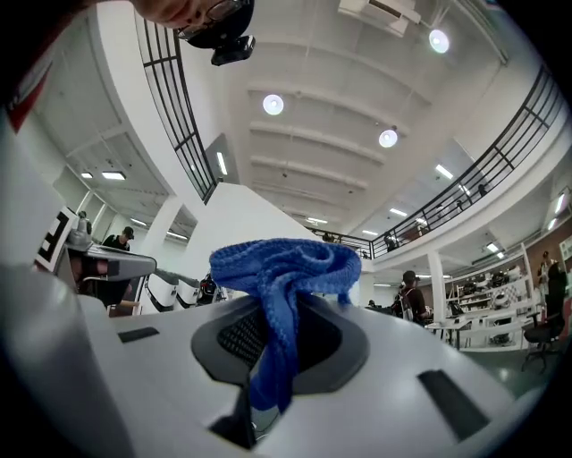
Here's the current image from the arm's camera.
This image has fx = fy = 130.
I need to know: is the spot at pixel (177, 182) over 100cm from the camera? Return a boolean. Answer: true
